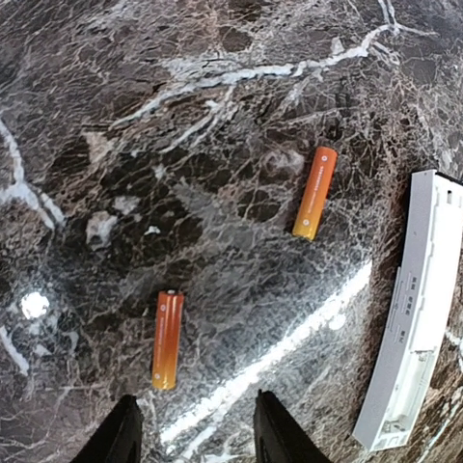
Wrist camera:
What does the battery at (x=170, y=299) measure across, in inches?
0.4 inches
